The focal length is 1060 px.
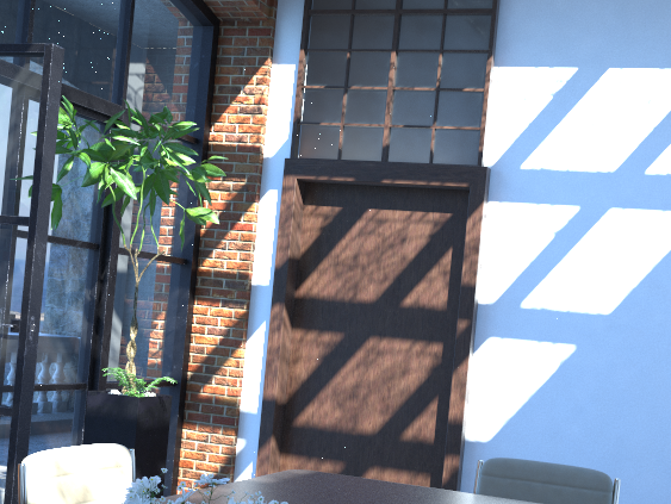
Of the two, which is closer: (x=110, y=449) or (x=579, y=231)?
(x=110, y=449)

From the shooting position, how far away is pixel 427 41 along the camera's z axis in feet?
22.6

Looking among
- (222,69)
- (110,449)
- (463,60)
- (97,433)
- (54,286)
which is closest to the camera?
(110,449)

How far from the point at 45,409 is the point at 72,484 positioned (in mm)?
3001

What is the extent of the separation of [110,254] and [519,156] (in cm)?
256

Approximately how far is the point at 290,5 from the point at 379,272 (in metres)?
1.92

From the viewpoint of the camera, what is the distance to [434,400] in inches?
265

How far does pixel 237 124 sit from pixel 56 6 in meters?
1.62

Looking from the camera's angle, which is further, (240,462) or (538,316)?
(240,462)

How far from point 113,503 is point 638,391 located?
3.73 metres

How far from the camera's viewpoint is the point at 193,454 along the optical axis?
725cm

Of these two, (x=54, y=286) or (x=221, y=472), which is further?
(x=221, y=472)

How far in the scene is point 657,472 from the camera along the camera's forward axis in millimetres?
6069

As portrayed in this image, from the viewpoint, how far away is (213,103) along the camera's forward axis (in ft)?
24.4

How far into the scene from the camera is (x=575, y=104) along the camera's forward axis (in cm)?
650

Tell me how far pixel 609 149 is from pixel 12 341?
3632 millimetres

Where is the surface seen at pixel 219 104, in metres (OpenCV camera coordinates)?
(-0.78, -1.00, 7.42)

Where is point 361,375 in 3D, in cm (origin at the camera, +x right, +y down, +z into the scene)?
(17, 82, 694)

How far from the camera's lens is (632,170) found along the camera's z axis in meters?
6.31

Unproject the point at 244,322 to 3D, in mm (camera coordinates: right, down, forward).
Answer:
(-608, 479, 7201)

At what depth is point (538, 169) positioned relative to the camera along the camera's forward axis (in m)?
6.55

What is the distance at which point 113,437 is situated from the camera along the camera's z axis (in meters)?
5.72

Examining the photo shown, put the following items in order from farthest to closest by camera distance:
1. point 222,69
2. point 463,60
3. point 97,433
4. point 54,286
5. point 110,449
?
point 222,69
point 463,60
point 54,286
point 97,433
point 110,449
